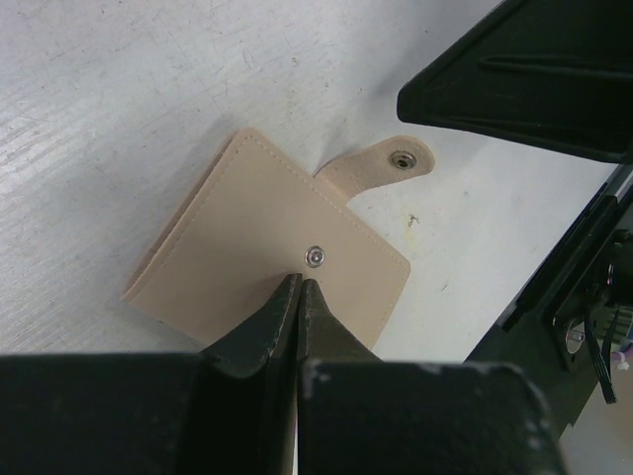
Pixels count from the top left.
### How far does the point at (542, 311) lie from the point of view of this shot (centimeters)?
Close to 29.7 centimeters.

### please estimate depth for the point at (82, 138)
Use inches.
I'd say 5.1 inches.

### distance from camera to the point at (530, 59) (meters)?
Roughly 0.124 meters.

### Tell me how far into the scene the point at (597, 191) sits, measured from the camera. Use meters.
The camera is 0.323 meters from the point at (597, 191).

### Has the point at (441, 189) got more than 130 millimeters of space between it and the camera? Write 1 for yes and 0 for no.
1

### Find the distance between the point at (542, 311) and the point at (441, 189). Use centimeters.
~15.2 centimeters

